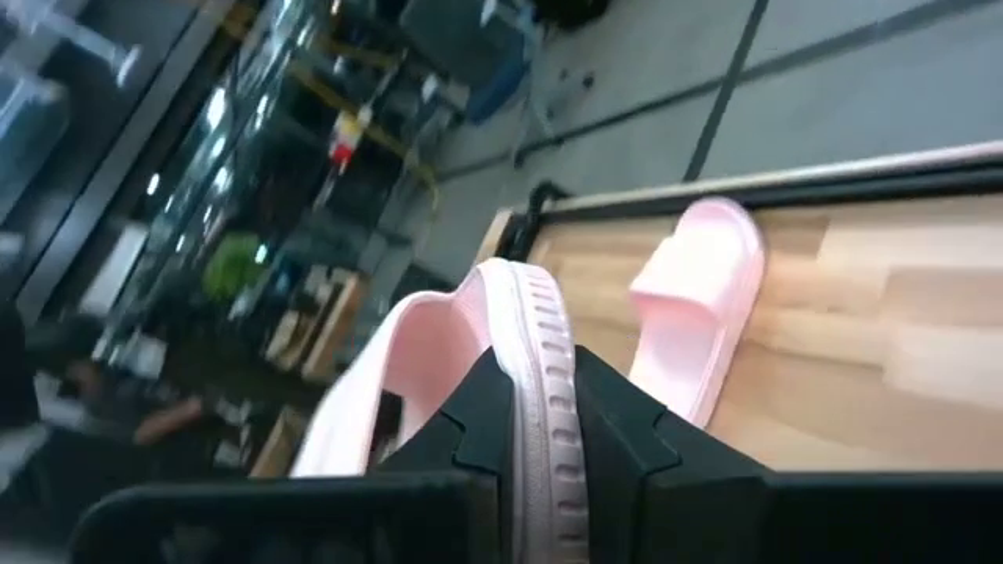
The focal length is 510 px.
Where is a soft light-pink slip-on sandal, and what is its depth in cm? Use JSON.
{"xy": [695, 289], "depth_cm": 42.5}
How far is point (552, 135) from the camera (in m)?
3.068
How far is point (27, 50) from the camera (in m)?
3.608
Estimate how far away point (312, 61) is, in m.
4.490
